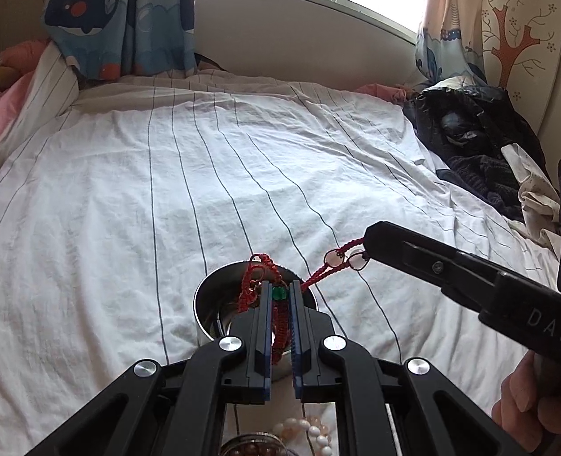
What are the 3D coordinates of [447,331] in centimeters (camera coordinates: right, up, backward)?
(18.8, -11.8, -25.3)

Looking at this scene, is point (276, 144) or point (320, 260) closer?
point (320, 260)

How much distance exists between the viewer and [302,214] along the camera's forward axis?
0.374m

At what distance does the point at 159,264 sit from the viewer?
264mm

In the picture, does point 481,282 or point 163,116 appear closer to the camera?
point 481,282

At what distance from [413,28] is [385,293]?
154.4cm

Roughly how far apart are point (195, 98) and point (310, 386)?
2.431ft

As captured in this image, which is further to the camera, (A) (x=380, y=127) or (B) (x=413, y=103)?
(B) (x=413, y=103)

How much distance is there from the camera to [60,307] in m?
0.174

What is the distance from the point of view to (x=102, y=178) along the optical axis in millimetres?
348

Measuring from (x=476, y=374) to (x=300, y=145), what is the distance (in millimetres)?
552

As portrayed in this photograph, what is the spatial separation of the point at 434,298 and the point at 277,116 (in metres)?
0.585

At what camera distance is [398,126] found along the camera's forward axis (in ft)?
2.799

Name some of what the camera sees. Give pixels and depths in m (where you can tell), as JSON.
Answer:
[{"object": "round metal tin", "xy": [206, 314], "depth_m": 0.213}, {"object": "green bead", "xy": [280, 293], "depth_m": 0.126}, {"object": "red cord bracelet", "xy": [338, 262]}, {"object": "white striped bed sheet", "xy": [144, 207], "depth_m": 0.317}]

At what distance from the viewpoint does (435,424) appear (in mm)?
42

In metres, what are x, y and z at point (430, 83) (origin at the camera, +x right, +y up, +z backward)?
(0.721, 0.684, -1.044)

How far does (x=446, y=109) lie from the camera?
67.8 centimetres

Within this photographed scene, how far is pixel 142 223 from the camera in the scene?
29.3 cm
